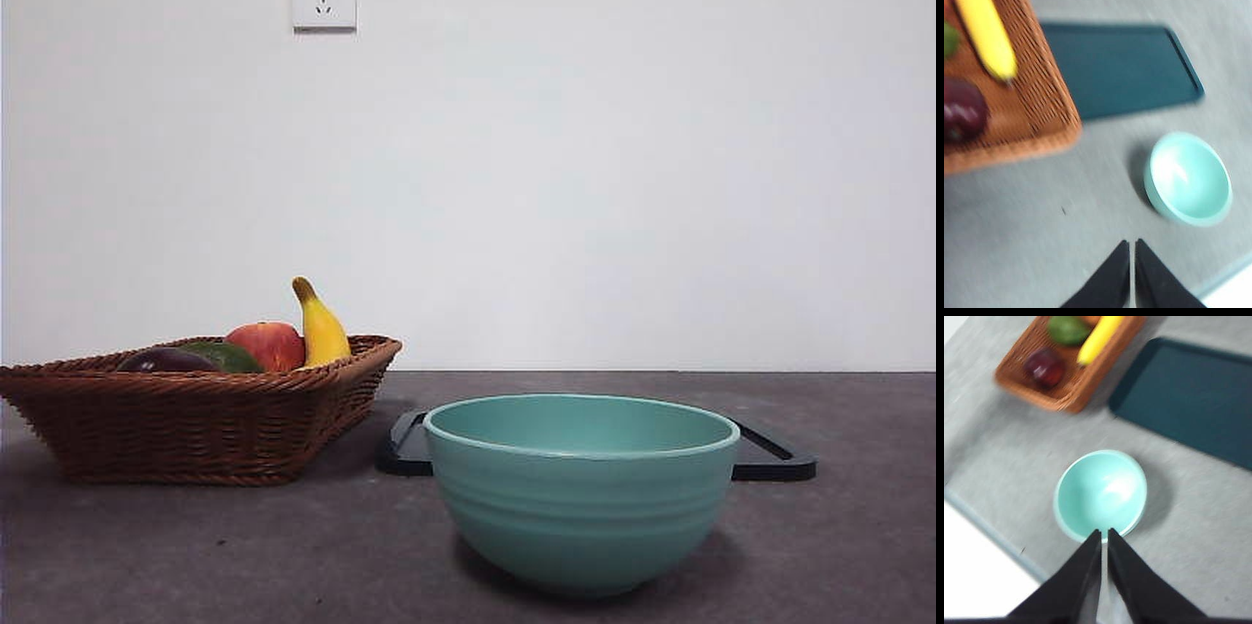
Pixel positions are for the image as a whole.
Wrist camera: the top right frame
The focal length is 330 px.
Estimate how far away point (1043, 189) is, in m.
0.378
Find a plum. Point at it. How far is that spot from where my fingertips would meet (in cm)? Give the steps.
Where the fingertips would meet: at (1136, 249), depth: about 12.3 cm
Plum: at (951, 110), depth: about 30.1 cm
Ahead = object depth - fingertip depth = 30.1 - 12.3 = 17.8 cm
Right of the fingertips: about -16.6 cm
Down from the fingertips: about -8.4 cm
Distance = sqrt(ahead^2 + right^2 + down^2) = sqrt(17.8^2 + (-16.6)^2 + (-8.4)^2) = 25.7 cm
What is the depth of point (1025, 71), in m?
0.393
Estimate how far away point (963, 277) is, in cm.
31.0
